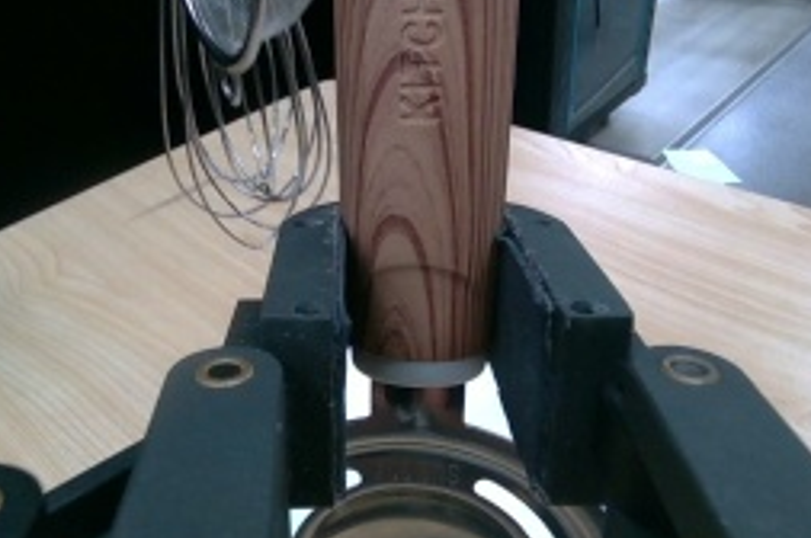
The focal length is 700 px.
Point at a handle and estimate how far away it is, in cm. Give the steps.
Location: (427, 100)
Opposite edges: (338, 123), (508, 123)
Size in the image = 508 - 338 = 170 px
Physical size ≈ 2.3 cm
Depth = focal length * physical size / size in the image = 700 * 2.3 / 170 = 9.5 cm
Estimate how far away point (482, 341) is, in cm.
10.0
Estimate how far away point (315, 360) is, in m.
0.076
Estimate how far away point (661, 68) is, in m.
2.310
